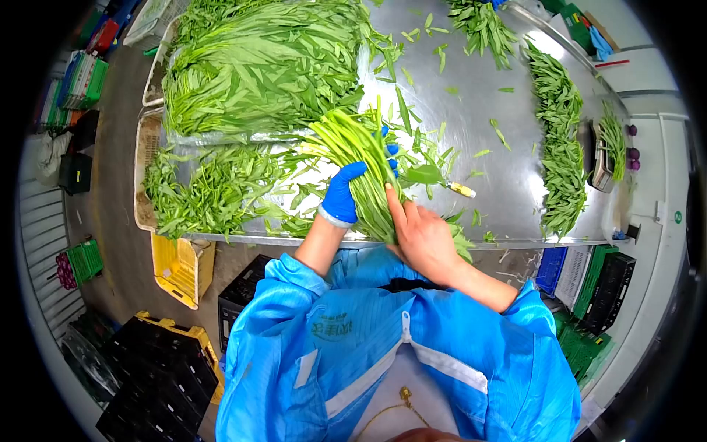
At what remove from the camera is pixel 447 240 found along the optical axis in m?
0.319

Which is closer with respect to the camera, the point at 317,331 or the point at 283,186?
the point at 317,331

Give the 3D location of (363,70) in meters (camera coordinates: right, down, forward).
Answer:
(0.013, -0.396, 0.489)

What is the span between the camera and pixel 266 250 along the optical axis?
53.57 inches

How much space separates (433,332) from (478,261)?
1535mm

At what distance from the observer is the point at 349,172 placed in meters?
0.323

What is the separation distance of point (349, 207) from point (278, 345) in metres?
0.237

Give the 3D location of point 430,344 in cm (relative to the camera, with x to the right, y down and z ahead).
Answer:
(7.3, 12.4, 19.8)

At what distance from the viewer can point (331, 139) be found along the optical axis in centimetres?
31.4

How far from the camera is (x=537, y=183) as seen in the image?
62.2 cm

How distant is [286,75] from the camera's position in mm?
373

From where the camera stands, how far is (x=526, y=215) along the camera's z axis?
0.648 metres

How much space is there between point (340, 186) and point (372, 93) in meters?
0.362

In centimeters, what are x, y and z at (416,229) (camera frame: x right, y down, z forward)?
(8.2, 0.9, 31.3)

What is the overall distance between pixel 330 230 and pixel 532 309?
373 mm

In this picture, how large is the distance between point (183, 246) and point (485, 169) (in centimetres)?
177.0

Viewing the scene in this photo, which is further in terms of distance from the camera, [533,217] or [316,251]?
[533,217]

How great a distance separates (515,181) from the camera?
0.620 m

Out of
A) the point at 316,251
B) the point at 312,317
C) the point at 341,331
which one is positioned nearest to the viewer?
the point at 341,331

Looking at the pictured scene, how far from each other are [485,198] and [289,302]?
0.625m

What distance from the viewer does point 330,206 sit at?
1.216 feet

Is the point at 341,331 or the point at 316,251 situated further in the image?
the point at 316,251

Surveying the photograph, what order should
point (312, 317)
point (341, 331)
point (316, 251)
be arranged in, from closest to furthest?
point (341, 331)
point (312, 317)
point (316, 251)
